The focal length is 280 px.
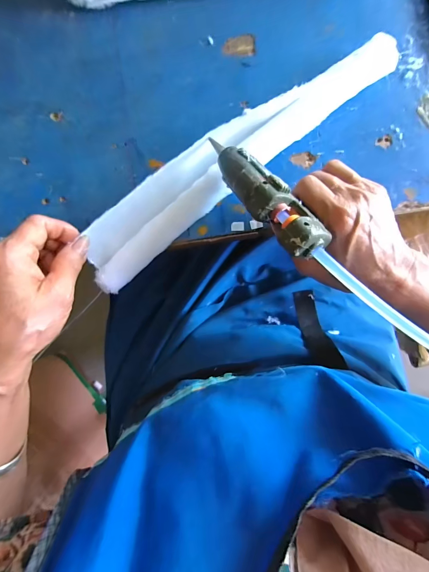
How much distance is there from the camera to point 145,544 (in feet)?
0.457

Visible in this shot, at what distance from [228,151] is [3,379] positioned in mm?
231

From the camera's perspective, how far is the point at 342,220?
19.5 cm

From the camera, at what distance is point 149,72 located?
10.26 inches

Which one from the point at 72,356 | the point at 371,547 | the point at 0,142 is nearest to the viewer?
the point at 371,547

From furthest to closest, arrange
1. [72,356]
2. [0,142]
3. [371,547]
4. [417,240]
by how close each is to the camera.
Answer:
[72,356] > [417,240] > [0,142] > [371,547]

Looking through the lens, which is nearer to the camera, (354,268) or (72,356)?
(354,268)

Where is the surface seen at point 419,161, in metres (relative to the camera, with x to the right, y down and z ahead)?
(0.206, -0.125, 0.281)

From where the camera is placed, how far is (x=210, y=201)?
10.01 inches

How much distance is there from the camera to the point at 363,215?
19.7 centimetres

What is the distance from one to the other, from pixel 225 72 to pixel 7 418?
34.8cm

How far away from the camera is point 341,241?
0.660 ft

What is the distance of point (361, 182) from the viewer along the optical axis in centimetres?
21.4

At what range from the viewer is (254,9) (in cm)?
26.2

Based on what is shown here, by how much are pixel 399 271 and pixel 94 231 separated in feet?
0.825

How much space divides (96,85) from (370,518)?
0.376 m

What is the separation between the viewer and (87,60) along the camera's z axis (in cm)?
25.5

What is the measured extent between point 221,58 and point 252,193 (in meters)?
0.167

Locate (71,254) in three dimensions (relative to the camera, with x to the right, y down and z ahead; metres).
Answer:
(-0.118, -0.026, 0.229)

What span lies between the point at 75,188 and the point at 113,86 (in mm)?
101

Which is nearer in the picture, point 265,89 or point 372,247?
point 372,247

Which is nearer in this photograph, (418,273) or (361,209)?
(361,209)

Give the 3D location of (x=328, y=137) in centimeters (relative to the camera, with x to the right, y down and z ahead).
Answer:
(11.2, -14.6, 27.4)
